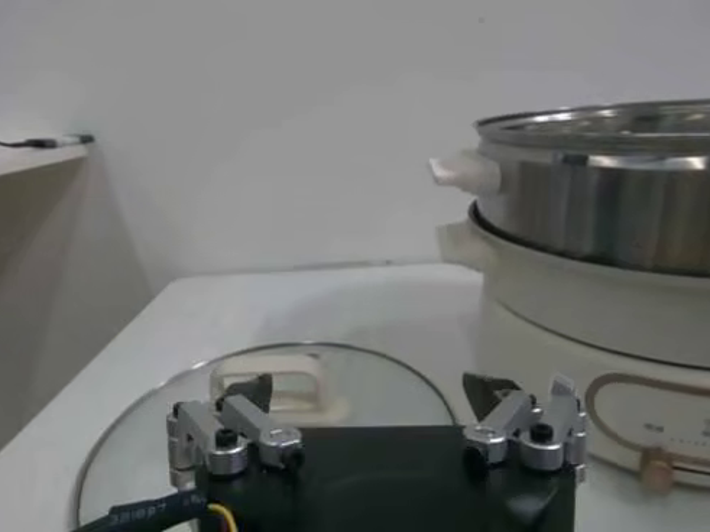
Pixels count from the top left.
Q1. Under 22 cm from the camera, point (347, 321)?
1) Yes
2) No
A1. 2)

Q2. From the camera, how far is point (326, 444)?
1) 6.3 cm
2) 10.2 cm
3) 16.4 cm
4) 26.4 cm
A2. 3)

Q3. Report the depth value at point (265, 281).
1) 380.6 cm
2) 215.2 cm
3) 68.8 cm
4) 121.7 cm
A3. 3)

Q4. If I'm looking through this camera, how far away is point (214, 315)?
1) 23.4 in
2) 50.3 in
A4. 1)

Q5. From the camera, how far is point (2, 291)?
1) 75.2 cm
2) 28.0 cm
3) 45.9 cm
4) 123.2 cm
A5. 1)

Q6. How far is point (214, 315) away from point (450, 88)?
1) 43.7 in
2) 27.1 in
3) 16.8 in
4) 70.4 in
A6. 3)

